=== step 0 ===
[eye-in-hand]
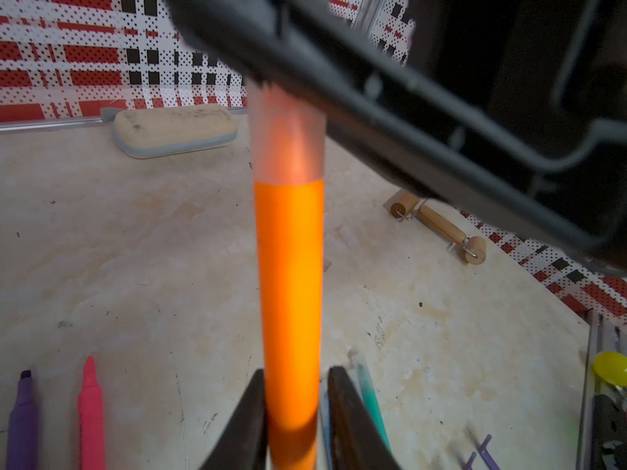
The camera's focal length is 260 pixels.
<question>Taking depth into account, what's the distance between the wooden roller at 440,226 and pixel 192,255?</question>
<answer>43.2 cm.</answer>
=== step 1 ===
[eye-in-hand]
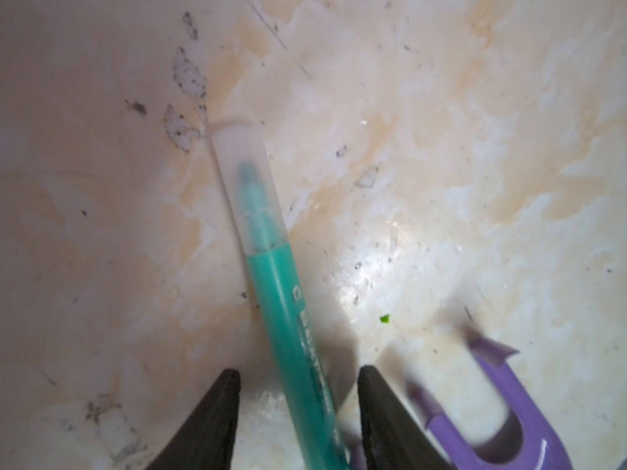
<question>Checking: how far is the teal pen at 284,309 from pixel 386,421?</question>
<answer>3.9 cm.</answer>
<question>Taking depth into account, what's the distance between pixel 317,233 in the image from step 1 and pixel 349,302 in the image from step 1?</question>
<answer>2.7 cm.</answer>
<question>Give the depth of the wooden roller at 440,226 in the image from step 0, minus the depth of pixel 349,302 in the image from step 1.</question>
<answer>40.7 cm.</answer>
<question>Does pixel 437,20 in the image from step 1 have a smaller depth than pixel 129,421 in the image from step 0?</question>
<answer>Yep.</answer>
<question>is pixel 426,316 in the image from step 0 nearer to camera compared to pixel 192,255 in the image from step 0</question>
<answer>Nope.</answer>
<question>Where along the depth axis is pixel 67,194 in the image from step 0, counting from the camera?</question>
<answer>29.4 cm.</answer>
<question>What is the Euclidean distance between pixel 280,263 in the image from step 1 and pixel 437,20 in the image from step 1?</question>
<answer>9.5 cm.</answer>
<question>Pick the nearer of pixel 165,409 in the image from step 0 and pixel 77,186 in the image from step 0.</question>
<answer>Pixel 165,409 in the image from step 0.</answer>
